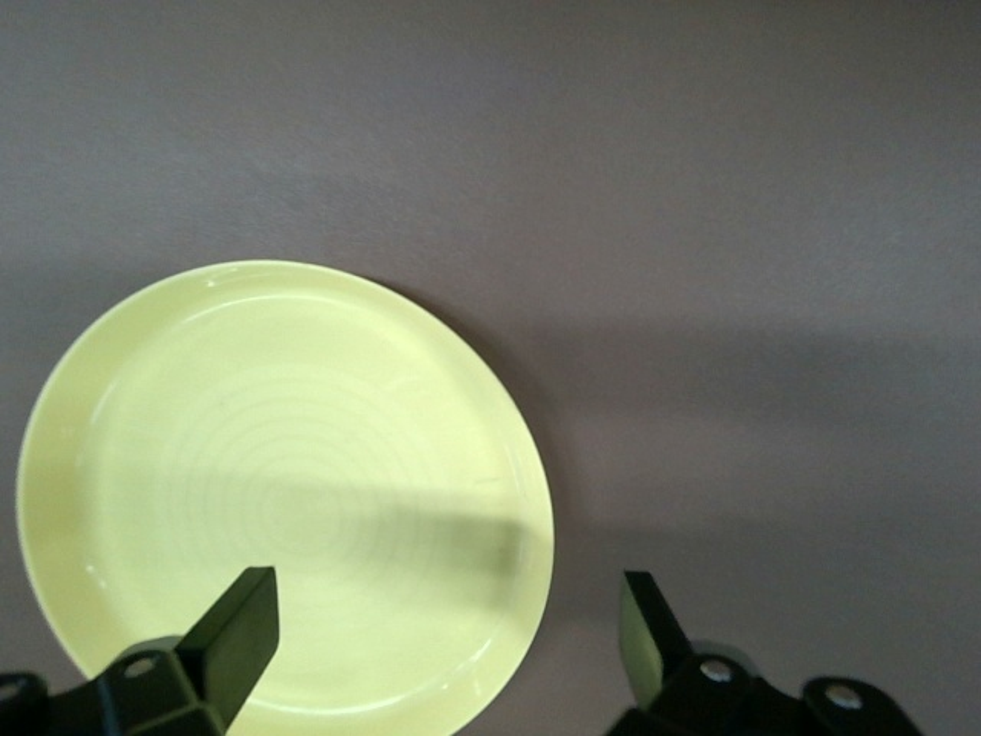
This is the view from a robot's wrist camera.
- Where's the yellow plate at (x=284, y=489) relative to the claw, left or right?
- left
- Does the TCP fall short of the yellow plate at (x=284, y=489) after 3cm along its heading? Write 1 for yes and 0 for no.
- 1
